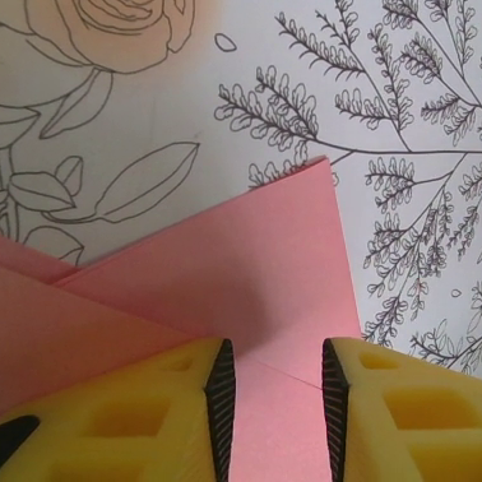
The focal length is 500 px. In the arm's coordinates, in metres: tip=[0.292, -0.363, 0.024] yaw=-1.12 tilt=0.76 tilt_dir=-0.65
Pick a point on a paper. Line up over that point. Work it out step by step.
Paper: pixel (256, 274)
Going straight down, the gripper lands at: (252, 344)
Offset right in the picture ≈ 0.001 m
Offset up in the picture ≈ 0.014 m
Picture right, in the arm's axes = (cos(yaw), sin(yaw)) = (cos(-1.12), sin(-1.12)) = (0.436, -0.900)
Picture up, in the arm's axes = (-sin(yaw), cos(yaw)) = (0.900, 0.436)
Move = offset right * picture right + offset up * picture up = 0.001 * (0.436, -0.900) + 0.014 * (0.900, 0.436) = (0.013, 0.005) m
Target = tip + move = (0.292, -0.363) + (0.013, 0.005) = (0.305, -0.358) m
Distance to move = sqrt(0.013^2 + 0.005^2) = 0.014 m
Lined up before the move (within 0.02 m)? 0.014 < 0.02, so yes
